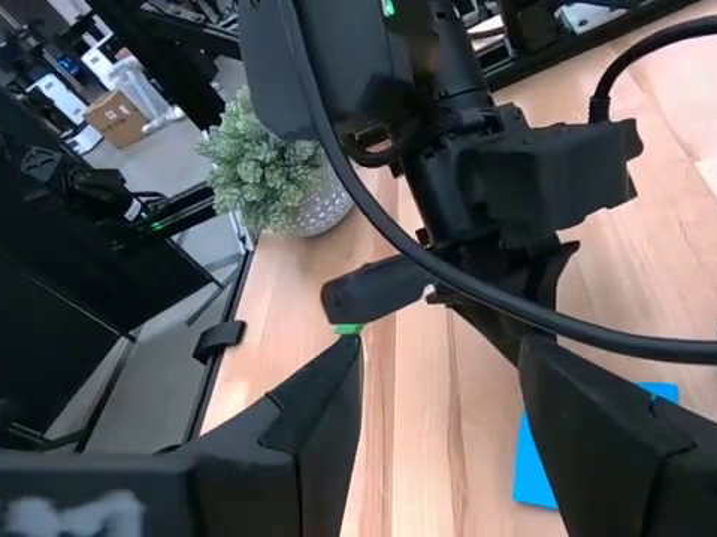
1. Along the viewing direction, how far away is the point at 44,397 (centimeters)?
Roughly 210.6 cm
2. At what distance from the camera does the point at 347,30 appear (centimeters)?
Roughly 17.0 cm
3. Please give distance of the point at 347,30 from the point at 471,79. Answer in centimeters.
Roughly 8.4 cm
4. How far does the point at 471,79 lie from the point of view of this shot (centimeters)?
Roughly 23.0 cm
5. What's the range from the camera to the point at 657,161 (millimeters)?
Roughly 340 mm
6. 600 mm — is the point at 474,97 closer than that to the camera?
Yes
